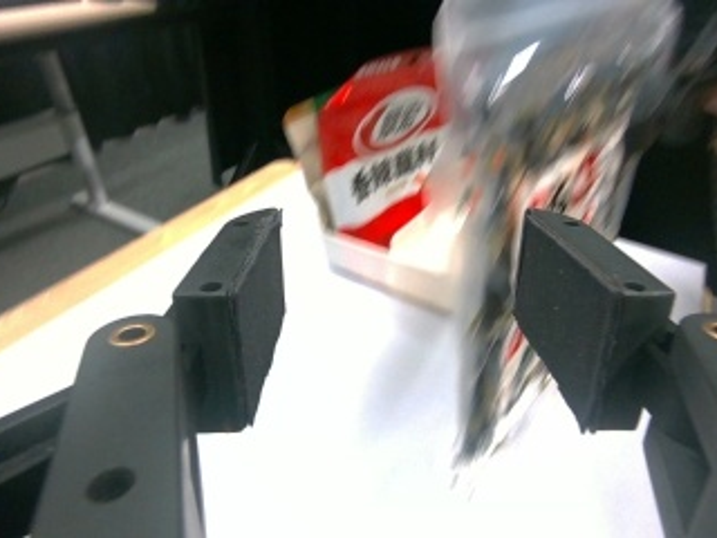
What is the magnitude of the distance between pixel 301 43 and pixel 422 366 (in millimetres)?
1084

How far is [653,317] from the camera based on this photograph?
71mm

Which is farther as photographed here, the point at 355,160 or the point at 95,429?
the point at 355,160

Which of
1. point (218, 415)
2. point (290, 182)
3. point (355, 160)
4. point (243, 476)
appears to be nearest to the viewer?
point (218, 415)

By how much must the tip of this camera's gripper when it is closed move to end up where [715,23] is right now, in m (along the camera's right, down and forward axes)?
(0.168, -0.116, 0.125)

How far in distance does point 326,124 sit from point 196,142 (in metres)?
2.274

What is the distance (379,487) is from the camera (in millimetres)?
318

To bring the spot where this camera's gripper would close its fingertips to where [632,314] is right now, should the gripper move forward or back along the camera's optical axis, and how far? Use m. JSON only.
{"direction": "back", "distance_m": 0.037}

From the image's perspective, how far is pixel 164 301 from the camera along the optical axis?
0.466 m

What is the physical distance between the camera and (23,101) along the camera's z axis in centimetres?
190.7

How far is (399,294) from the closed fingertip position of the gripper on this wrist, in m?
0.363

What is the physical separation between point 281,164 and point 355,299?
35.8 cm

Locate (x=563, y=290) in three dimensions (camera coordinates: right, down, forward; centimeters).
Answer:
(3.7, 0.4, 8.7)

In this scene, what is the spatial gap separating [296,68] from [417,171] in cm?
95.3

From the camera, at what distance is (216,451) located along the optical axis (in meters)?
0.338

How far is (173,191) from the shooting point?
2.035 m

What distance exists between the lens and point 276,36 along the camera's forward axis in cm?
128.7

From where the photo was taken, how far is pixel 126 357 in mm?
70

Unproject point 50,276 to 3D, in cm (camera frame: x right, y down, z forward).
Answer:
(-98.4, 2.5, 157.2)

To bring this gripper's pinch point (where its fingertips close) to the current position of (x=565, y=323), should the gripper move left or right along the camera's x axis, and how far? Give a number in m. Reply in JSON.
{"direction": "right", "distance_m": 0.030}

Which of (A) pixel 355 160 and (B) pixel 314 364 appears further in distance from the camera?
(A) pixel 355 160

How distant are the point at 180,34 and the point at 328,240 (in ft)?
8.179

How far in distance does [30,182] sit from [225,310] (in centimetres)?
245.6

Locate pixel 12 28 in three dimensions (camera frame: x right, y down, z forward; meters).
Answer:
(-0.732, -0.510, 1.042)

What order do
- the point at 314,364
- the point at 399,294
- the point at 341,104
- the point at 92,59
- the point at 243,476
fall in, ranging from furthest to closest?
the point at 92,59
the point at 399,294
the point at 314,364
the point at 341,104
the point at 243,476

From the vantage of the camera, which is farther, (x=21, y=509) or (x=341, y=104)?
(x=341, y=104)

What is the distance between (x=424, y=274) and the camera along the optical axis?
429 mm
